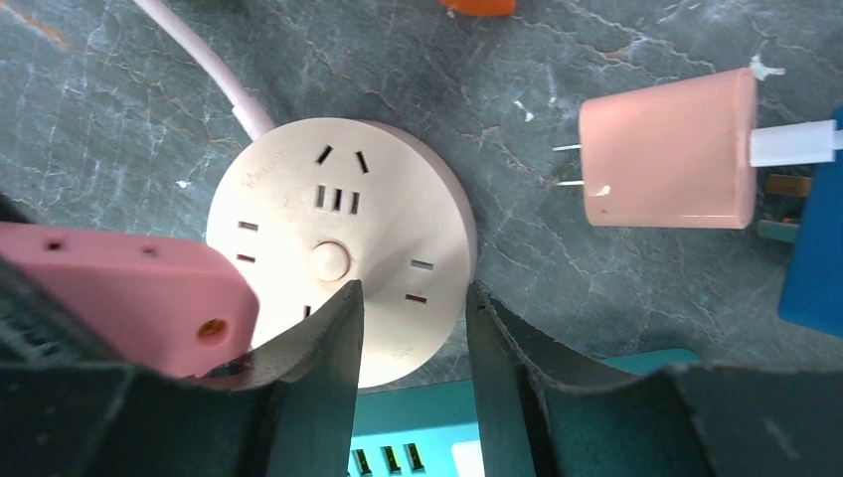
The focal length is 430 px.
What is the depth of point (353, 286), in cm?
13.6
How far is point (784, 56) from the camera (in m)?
0.139
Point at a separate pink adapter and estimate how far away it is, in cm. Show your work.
Position in the image: (674, 146)
Endpoints: (693, 79), (723, 228)
Apparent span = √((723 - 693)² + (228 - 79)²) = 152 px
Actual span ≈ 4.1 cm
Distance = focal length · actual span / apparent span = 430 · 4.1 / 152 = 11.6 cm
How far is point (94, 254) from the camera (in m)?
0.080
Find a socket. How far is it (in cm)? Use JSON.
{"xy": [341, 208], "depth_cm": 14.8}
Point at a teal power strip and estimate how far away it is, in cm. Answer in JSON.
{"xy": [417, 432], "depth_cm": 15.9}
